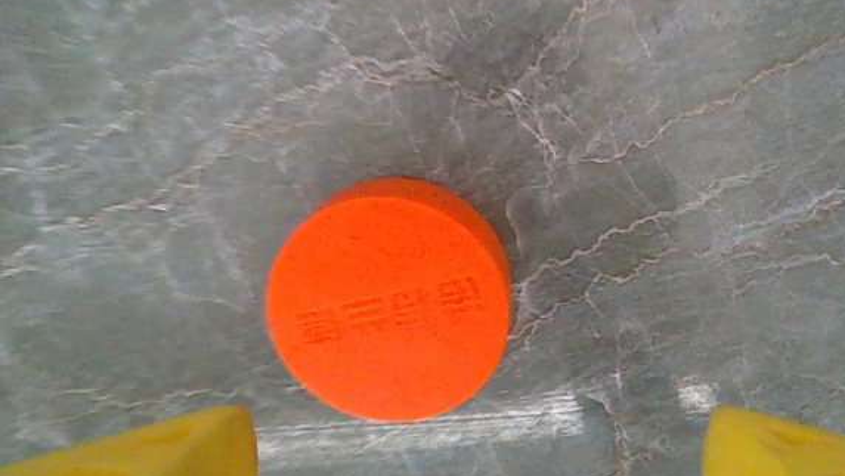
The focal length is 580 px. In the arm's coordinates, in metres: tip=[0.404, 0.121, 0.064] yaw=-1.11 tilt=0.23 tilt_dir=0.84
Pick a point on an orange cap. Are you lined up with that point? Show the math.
Orange cap: pixel (389, 296)
Where the gripper would land: (491, 361)
Error right in the picture ≈ -0.021 m
Error up in the picture ≈ 0.015 m
Picture right, in the arm's axes = (cos(yaw), sin(yaw)) = (cos(-1.11), sin(-1.11)) = (0.445, -0.896)
Picture up, in the arm's axes = (-sin(yaw), cos(yaw)) = (0.896, 0.445)
Move = error right * picture right + error up * picture up = -0.021 * (0.445, -0.896) + 0.015 * (0.896, 0.445) = (0.004, 0.025) m
New position = tip + move = (0.404, 0.121) + (0.004, 0.025) = (0.408, 0.146) m
Length of the move = sqrt(0.004^2 + 0.025^2) = 0.025 m
Lined up (within 0.02 m)? 0.025 >= 0.02, so no
